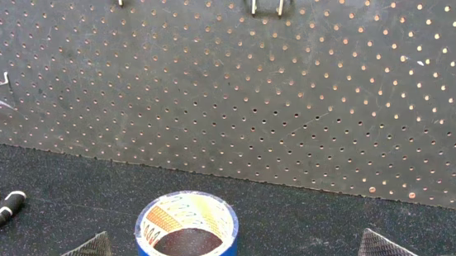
Q: To bring the pegboard located at x=333, y=97 to the tape roll, is the motion to the right or to the left in the image?
A: left
Q: To reach the tape roll, which vertical direction in the picture must the pegboard located at x=333, y=97 travel?
A: down
Q: If the gripper travels 10 cm the way it's pointing, do its fingertips stop short of the point level with the pegboard located at x=333, y=97?
A: Yes.
